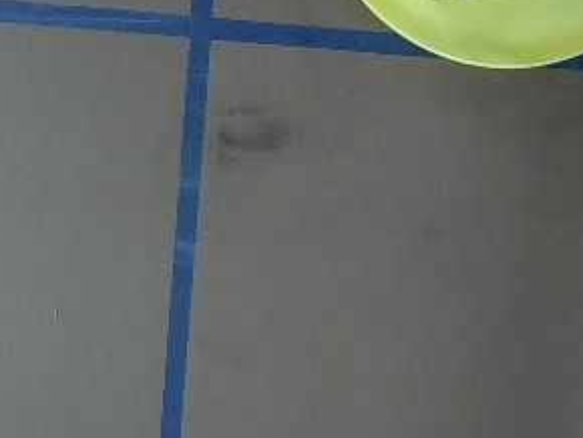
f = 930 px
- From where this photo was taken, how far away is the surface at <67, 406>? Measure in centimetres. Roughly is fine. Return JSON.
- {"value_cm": 46}
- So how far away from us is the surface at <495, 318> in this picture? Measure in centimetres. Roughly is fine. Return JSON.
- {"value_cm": 46}
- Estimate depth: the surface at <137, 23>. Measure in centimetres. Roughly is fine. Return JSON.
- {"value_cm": 42}
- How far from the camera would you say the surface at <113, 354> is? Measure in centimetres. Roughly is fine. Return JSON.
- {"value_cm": 45}
